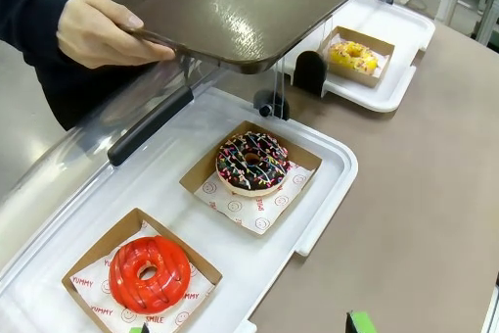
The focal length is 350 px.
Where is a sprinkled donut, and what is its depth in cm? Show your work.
Pixel: (252, 164)
Edges: (227, 141), (277, 187)
Size in pixels = sqrt((277 - 227)^2 + (187 - 141)^2) = 68 px
True size ≈ 9.1 cm
Distance = focal length * true size / size in pixels = 350 * 9.1 / 68 = 46.8 cm
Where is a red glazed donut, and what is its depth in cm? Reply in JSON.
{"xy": [150, 296], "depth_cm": 35.8}
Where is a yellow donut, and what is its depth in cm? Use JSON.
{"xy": [350, 54], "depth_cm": 59.3}
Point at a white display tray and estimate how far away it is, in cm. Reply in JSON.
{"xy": [35, 310], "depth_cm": 37.7}
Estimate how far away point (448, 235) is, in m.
0.435
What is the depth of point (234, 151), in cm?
45.5
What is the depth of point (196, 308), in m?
0.370
